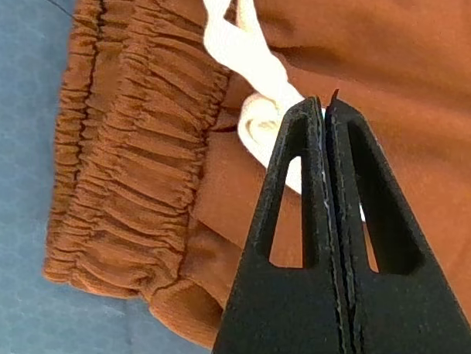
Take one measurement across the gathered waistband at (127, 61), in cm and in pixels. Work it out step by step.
Physical size ≈ 5.9 cm
Endpoints: (69, 50), (228, 80)
Apparent size = √((228 - 69)² + (80 - 50)²) = 162 px
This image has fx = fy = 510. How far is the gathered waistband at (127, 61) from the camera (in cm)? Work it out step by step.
Depth = focal length × physical size / apparent size = 510 × 5.9 / 162 = 18.6 cm
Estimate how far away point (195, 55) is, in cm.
18.4
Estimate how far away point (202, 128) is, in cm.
18.7
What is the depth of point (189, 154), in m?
0.185
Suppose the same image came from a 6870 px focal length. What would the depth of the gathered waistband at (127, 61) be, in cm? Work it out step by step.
Depth = focal length × physical size / apparent size = 6870 × 5.9 / 162 = 250.2 cm
